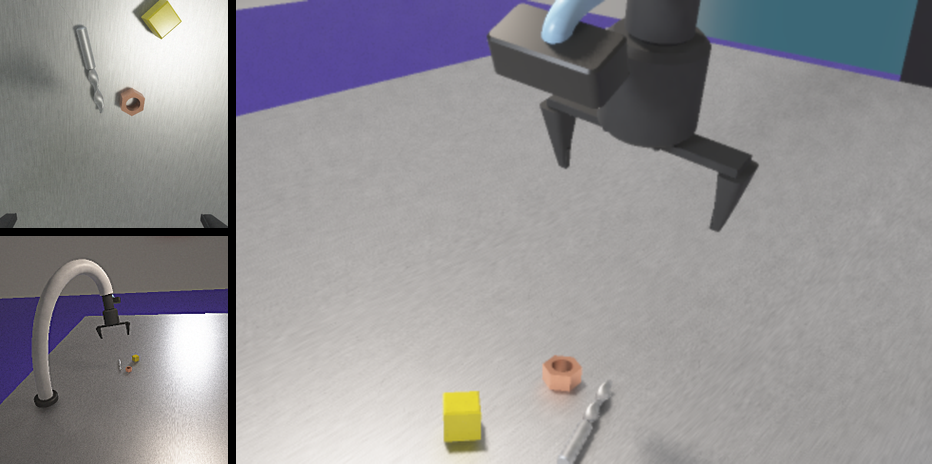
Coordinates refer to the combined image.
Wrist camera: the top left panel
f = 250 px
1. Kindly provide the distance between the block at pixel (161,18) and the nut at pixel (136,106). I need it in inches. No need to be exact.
about 4 in
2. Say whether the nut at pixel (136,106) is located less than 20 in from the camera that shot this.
yes
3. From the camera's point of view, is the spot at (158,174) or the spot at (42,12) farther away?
the spot at (158,174)
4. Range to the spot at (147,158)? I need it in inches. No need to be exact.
about 13 in
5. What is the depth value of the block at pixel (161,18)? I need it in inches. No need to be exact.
about 9 in
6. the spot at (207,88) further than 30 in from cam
no
